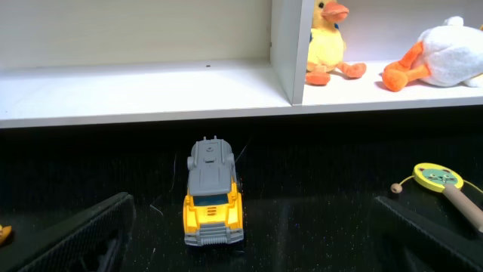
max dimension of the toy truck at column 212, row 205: 11 centimetres
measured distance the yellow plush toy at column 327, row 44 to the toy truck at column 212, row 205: 27 centimetres
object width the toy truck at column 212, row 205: 5 centimetres
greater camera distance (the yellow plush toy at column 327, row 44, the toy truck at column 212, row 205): the yellow plush toy
